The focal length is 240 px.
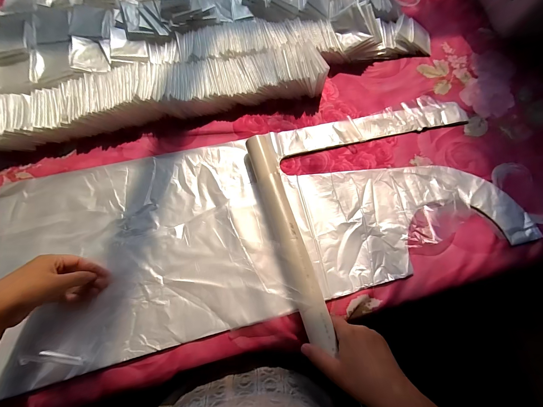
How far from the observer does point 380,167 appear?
450 mm

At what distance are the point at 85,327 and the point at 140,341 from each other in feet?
0.268

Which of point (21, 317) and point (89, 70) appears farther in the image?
point (89, 70)

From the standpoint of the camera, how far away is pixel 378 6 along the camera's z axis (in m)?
0.548

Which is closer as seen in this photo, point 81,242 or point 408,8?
point 81,242

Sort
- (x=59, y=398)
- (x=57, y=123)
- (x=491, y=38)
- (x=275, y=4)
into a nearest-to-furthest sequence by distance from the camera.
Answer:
(x=59, y=398) < (x=57, y=123) < (x=275, y=4) < (x=491, y=38)

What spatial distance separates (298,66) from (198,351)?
509 mm

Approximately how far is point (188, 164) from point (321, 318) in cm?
33.2

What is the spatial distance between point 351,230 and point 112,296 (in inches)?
15.17

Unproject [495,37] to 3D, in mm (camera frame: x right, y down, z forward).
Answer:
(541, -402, 578)

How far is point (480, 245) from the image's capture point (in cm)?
40.6

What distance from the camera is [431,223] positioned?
40.0 centimetres

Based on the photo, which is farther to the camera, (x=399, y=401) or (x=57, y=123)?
(x=57, y=123)

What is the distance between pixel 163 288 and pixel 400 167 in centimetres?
45.9

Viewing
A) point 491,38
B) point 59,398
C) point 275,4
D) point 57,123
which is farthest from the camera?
point 491,38

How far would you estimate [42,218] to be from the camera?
1.274 feet

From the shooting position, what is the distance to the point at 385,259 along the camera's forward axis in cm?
39.2

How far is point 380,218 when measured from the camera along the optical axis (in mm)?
415

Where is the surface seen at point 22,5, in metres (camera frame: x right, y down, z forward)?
(-0.477, -0.380, 0.458)

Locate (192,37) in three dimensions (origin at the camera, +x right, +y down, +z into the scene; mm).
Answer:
(-157, -330, 474)

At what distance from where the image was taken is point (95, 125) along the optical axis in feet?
1.378

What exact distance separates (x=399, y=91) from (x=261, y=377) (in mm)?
609

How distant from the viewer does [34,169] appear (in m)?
0.408
